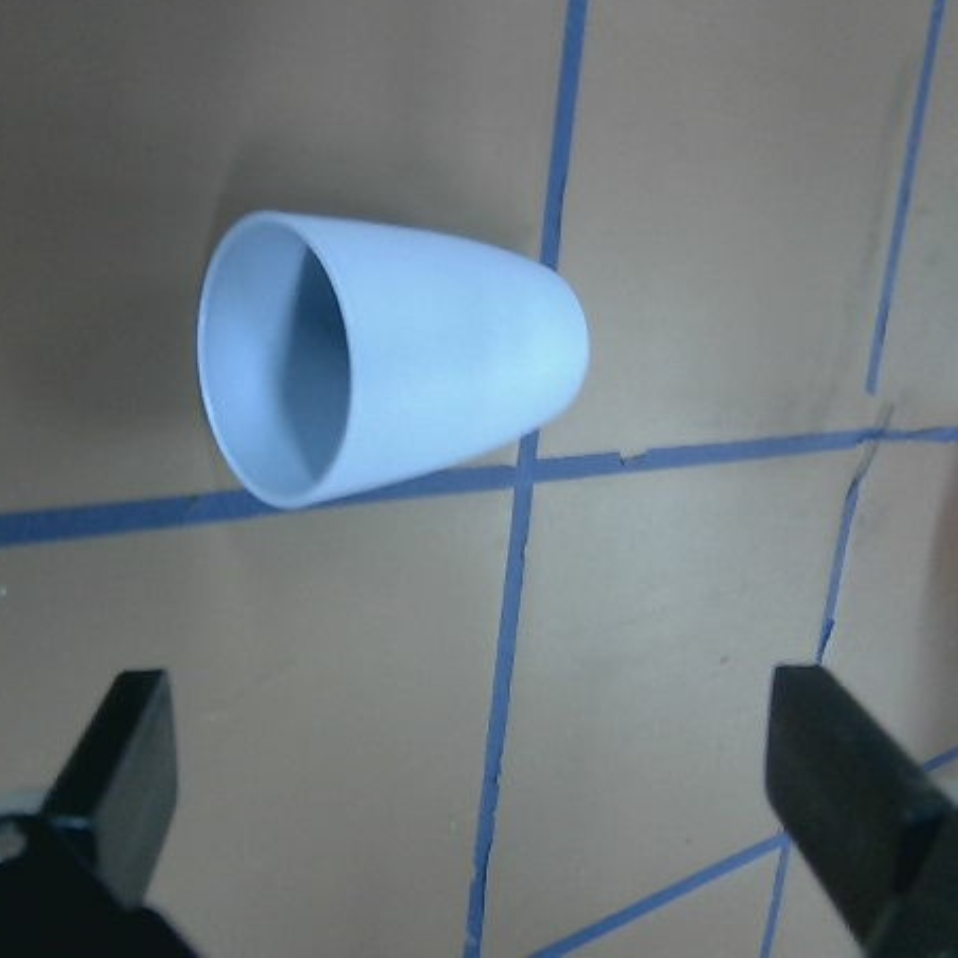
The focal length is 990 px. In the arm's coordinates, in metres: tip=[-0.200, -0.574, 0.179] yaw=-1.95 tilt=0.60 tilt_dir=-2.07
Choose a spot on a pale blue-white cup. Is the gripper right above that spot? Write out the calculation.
Pale blue-white cup: pixel (372, 353)
Spot straight below the gripper: (114, 443)
Gap right in the picture ≈ 0.048 m
Gap up in the picture ≈ 0.033 m
Picture right, in the arm's axes = (cos(yaw), sin(yaw)) = (cos(-1.95), sin(-1.95)) = (-0.370, -0.929)
Picture up, in the arm's axes = (-sin(yaw), cos(yaw)) = (0.929, -0.370)
Move = gap right × picture right + gap up × picture up = 0.048 × (-0.370, -0.929) + 0.033 × (0.929, -0.370) = (0.013, -0.057) m
Goal = tip + move = (-0.200, -0.574) + (0.013, -0.057) = (-0.187, -0.631) m
Length of the move = √(0.013² + (-0.057)²) = 0.058 m
Lined up (within 0.02 m)? 0.058 ≥ 0.02, so no
